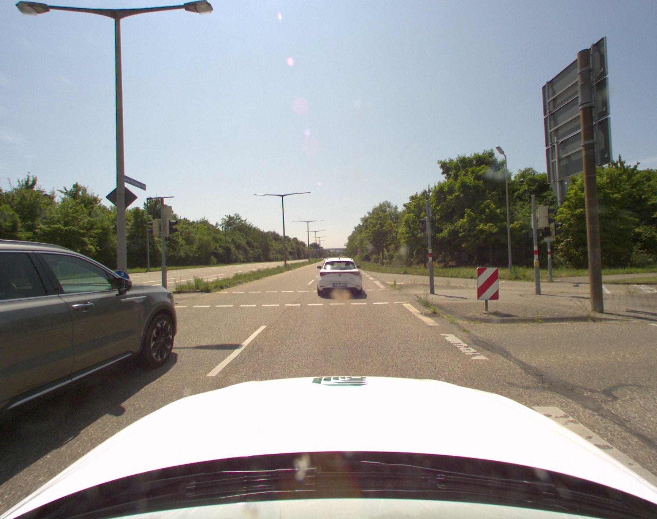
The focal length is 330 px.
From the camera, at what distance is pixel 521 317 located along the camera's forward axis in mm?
7004

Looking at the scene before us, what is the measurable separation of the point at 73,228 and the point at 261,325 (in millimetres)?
34699

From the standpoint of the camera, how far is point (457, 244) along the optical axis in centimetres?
3073

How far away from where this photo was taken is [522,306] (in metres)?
8.39

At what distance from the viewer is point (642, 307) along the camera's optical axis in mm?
8484

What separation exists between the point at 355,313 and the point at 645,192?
3287 centimetres

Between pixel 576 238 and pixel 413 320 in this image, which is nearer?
pixel 413 320

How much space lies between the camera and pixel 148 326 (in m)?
4.42

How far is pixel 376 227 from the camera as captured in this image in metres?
40.4

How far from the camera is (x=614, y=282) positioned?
15509 millimetres

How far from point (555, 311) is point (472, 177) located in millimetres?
24524

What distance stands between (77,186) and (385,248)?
42607 mm

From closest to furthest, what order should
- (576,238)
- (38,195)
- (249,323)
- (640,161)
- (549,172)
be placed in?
1. (249,323)
2. (549,172)
3. (576,238)
4. (640,161)
5. (38,195)

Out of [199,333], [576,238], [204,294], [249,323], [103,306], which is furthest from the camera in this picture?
[576,238]

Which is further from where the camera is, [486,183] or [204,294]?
[486,183]

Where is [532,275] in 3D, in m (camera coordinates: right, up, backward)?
(12.00, -0.93, -19.09)

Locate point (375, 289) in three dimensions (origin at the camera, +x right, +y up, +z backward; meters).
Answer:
(2.08, -1.29, -14.52)

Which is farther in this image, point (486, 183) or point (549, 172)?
point (486, 183)

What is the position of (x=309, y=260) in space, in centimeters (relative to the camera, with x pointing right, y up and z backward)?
(-387, -18, -7006)

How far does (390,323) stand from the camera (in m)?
7.24

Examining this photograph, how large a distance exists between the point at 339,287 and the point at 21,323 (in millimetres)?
9296

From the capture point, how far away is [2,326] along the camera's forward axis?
2.53m

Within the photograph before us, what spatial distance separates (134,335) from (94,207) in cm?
4486
